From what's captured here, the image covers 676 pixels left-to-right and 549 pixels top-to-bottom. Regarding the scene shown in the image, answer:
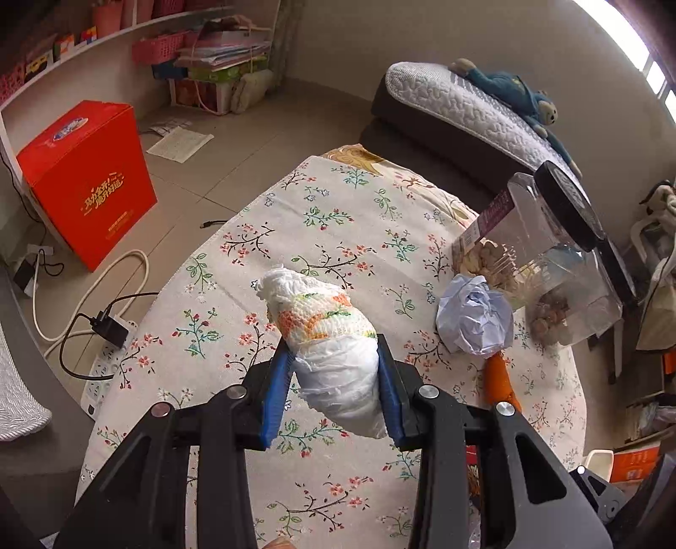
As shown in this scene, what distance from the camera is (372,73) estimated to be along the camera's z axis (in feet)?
2.589

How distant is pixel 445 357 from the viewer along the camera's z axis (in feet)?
0.738

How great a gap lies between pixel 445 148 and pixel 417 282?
341mm

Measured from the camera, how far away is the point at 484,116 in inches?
13.92

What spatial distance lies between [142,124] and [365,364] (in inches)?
46.05

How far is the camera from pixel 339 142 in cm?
81.5

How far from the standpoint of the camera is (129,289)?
42.3 cm

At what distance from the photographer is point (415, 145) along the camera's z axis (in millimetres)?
469

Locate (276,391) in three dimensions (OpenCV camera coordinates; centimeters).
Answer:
(-1.9, 3.8, 8.1)

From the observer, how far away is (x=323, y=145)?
788mm

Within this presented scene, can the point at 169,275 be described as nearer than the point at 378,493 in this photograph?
No

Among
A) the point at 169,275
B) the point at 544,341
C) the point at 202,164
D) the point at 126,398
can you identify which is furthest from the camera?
the point at 202,164

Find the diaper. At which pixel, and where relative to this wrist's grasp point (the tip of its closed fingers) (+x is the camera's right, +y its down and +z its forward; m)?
(329, 338), offset (-0.001, -0.014, -0.038)

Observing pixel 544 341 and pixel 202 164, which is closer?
pixel 544 341

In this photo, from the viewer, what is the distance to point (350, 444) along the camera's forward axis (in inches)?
6.76

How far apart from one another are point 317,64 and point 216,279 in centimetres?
108.9

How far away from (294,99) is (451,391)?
3.906 feet

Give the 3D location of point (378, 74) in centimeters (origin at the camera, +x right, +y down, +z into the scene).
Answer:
(18.0, -81.1, 78.5)
